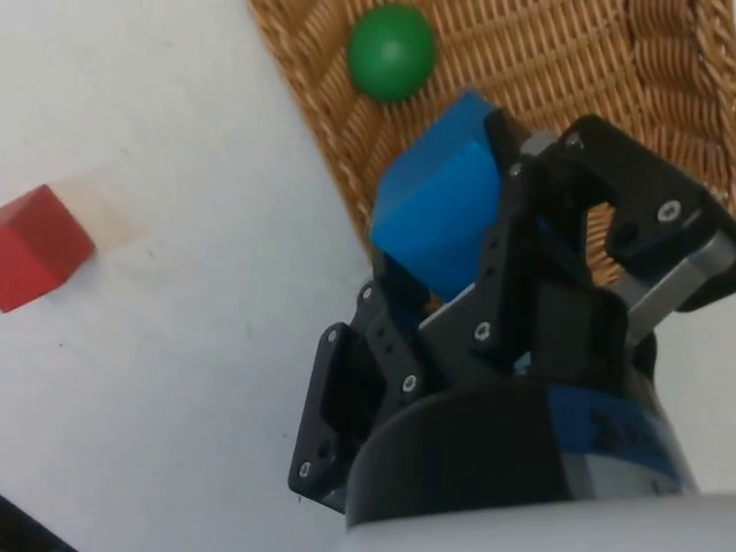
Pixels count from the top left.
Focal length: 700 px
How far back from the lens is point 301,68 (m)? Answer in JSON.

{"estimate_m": 0.315}

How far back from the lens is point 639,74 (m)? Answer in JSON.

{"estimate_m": 0.360}

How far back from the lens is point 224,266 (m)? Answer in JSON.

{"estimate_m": 0.457}

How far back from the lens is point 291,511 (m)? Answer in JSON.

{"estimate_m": 0.593}

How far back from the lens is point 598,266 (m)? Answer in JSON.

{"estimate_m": 0.374}

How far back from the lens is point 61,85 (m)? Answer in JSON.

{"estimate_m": 0.397}

